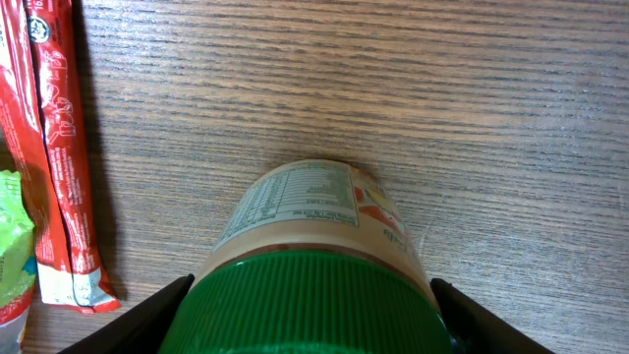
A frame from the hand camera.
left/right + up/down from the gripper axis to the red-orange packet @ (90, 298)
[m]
0.099 m to the left, 0.038 m down
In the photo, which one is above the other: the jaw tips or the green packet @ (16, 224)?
the green packet @ (16, 224)
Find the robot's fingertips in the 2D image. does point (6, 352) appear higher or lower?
lower
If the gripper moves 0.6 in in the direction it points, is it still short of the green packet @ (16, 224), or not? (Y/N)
Y
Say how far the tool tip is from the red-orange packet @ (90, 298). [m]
approx. 0.112 m
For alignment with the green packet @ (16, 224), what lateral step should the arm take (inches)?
4.6 in to the left
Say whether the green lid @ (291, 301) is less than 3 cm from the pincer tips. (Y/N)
N
